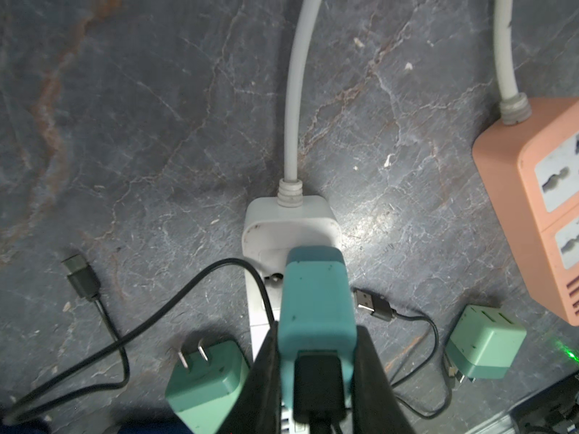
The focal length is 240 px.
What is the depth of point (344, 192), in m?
0.144
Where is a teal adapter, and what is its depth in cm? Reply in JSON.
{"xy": [485, 341], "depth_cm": 17.7}
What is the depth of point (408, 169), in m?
0.147
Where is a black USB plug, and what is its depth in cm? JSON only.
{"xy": [82, 277], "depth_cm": 13.3}
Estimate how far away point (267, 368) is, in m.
0.068
